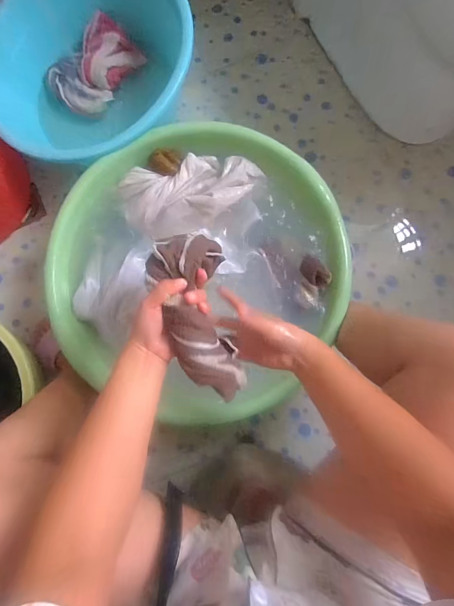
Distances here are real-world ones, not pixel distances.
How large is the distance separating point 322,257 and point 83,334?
482 millimetres

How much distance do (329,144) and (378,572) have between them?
83.5 centimetres

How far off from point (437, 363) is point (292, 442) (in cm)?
44.6

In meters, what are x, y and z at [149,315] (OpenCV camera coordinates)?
(-0.092, 0.014, 0.371)

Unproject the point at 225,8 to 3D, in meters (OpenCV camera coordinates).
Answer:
(-0.006, -0.858, 0.920)

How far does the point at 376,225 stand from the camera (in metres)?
0.82

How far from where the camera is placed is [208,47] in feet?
2.73

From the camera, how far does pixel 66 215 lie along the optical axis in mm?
611

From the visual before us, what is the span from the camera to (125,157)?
63.7 cm

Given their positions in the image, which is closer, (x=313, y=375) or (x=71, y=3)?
(x=313, y=375)

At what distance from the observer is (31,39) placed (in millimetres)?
695

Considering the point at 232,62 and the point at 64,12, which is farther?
the point at 232,62

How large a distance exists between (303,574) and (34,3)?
1.12 meters

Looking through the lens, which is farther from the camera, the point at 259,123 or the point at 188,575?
the point at 259,123

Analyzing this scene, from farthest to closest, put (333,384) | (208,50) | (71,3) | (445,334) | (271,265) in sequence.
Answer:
(208,50) → (71,3) → (271,265) → (445,334) → (333,384)

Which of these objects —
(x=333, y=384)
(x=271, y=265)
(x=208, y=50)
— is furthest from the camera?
(x=208, y=50)

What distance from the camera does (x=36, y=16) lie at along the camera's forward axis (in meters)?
0.68

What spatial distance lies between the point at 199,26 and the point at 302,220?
2.006 ft

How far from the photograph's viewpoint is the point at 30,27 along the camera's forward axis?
0.68 metres

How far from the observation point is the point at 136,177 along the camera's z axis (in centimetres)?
63.7

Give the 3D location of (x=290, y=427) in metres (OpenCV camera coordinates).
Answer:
(0.142, 0.284, 0.769)

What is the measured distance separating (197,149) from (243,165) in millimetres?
100

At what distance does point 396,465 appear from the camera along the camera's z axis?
1.047ft
